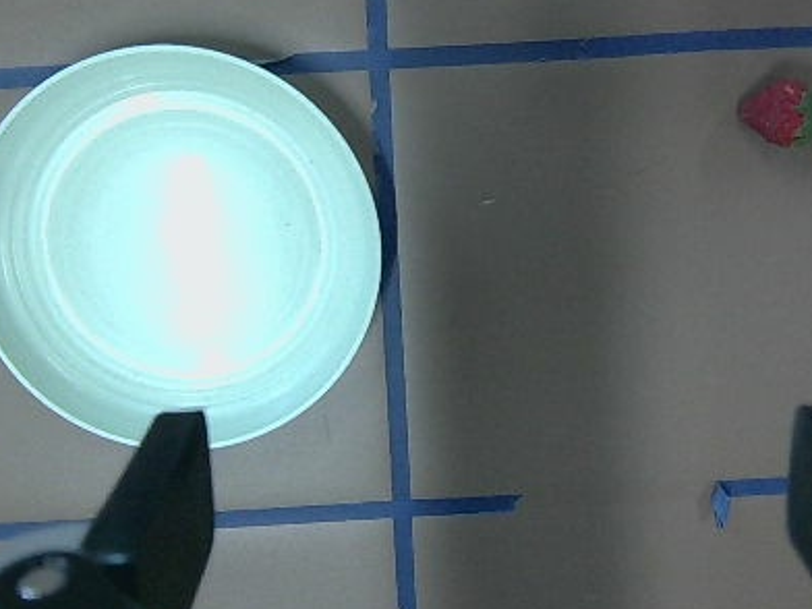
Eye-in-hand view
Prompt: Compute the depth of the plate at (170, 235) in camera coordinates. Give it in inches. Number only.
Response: 18.8

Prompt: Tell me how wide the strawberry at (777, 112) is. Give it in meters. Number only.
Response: 0.032

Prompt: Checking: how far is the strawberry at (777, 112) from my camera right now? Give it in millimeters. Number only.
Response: 453

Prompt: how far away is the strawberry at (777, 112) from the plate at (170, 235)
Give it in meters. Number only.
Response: 0.297

